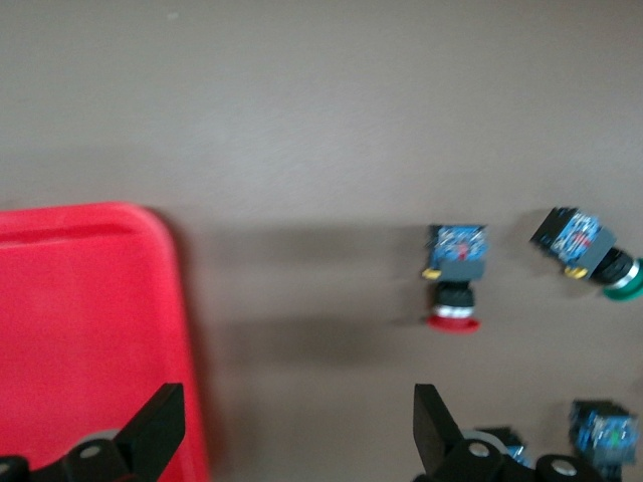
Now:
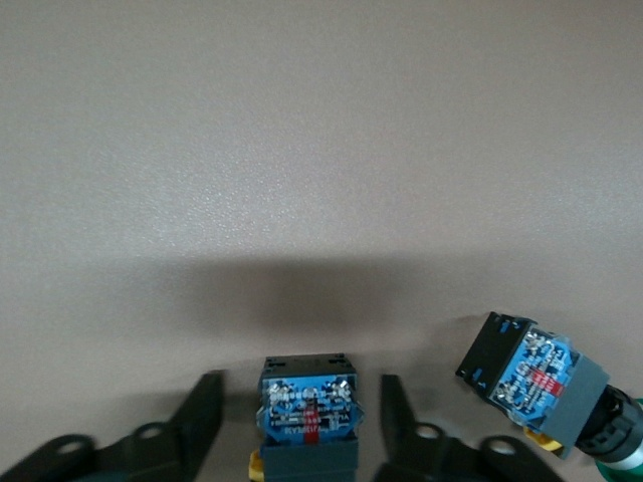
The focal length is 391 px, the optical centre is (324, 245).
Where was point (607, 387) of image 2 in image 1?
[614, 245]
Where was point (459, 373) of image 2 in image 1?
[532, 239]
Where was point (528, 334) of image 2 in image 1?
[575, 216]
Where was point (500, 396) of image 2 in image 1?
[556, 247]
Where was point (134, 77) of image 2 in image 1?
[369, 67]
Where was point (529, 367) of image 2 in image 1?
[573, 231]
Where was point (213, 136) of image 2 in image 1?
[409, 101]
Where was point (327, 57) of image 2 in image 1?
[474, 56]
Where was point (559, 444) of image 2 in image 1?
[585, 270]
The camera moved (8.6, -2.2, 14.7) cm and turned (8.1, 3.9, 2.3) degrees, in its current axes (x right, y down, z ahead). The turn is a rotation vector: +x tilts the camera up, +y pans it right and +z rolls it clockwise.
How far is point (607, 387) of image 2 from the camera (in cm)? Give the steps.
In image 1: (614, 245)
Lens distortion: small
With the camera's turn undone = (614, 245) rotated by (-8.1, -3.9, -2.3) degrees = (578, 289)
Parallax in y = 289 − 387 = -98 px
Pixels from centre = 289 − 245 = 44 px
Depth = (focal length × move down − pixels from centre × move ahead) ÷ parallax = (391 × (-2.2) − 44 × 14.7) ÷ (-98) = (-860.2 − 646.8) ÷ (-98) = -1507 ÷ (-98) = 15.4 cm
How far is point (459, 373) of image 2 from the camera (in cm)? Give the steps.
In image 1: (532, 239)
Lens distortion: small
With the camera's turn undone = (532, 239) rotated by (-8.1, -3.9, -2.3) degrees = (501, 286)
Parallax in y = 286 − 373 = -87 px
Pixels from centre = 286 − 245 = 41 px
Depth = (focal length × move down − pixels from centre × move ahead) ÷ parallax = (391 × (-2.2) − 41 × 14.7) ÷ (-87) = (-860.2 − 602.7) ÷ (-87) = -1462.9 ÷ (-87) = 16.8 cm
